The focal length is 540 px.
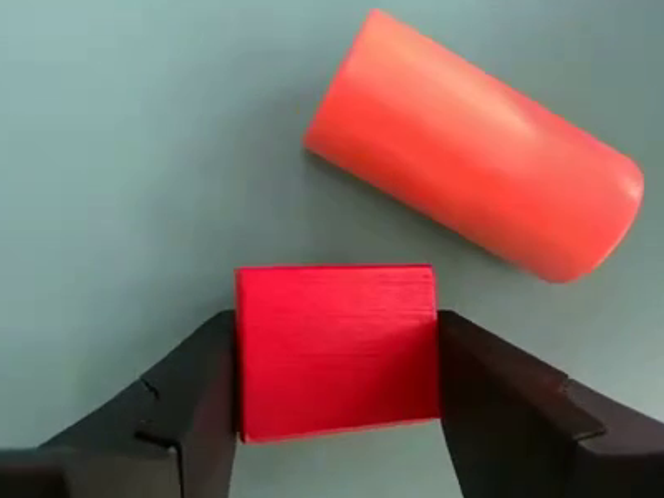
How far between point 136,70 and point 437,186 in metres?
0.07

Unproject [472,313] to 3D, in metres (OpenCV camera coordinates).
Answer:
(0.031, 0.015, 0.124)

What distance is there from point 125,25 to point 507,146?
0.273ft

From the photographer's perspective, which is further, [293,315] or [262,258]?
[262,258]

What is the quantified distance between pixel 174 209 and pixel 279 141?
2.7 centimetres

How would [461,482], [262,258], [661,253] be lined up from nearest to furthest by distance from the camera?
[461,482]
[262,258]
[661,253]

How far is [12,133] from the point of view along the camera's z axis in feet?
0.35

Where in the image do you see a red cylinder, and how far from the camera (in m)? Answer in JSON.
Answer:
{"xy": [474, 146], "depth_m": 0.098}

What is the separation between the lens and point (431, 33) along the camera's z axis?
5.07 inches

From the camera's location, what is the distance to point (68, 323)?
0.343 ft

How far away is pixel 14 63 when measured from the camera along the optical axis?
107mm

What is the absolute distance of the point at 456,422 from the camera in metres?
0.09

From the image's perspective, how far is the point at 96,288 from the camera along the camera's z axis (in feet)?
0.35

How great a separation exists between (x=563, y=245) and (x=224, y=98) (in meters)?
0.07

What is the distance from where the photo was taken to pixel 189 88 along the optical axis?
0.377 feet

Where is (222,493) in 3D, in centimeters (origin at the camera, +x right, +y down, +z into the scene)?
(-1.7, 3.9, 8.4)

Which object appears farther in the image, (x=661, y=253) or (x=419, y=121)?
(x=661, y=253)

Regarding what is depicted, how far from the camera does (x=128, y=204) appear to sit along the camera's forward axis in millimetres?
109
